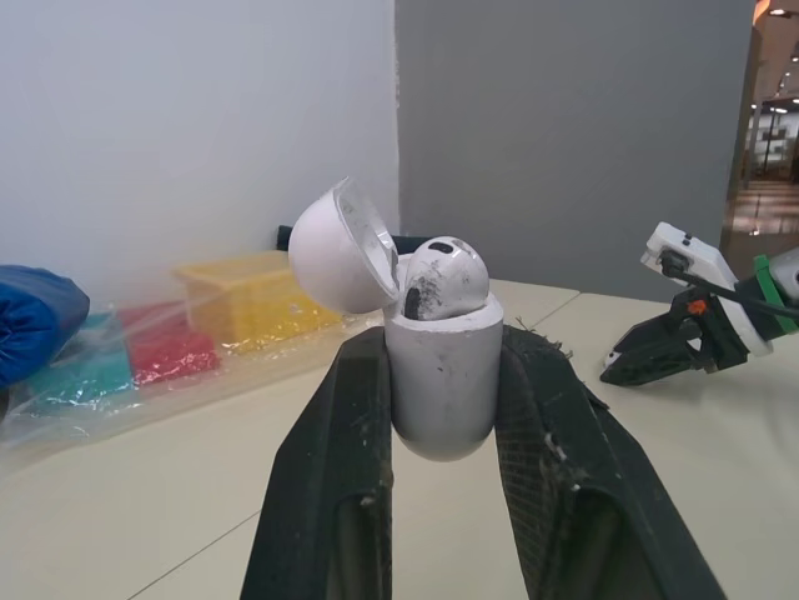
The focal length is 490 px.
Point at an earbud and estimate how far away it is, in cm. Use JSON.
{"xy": [447, 274], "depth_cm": 7.8}
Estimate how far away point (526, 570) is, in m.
0.072
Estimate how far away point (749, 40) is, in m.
0.633
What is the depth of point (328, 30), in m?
0.837
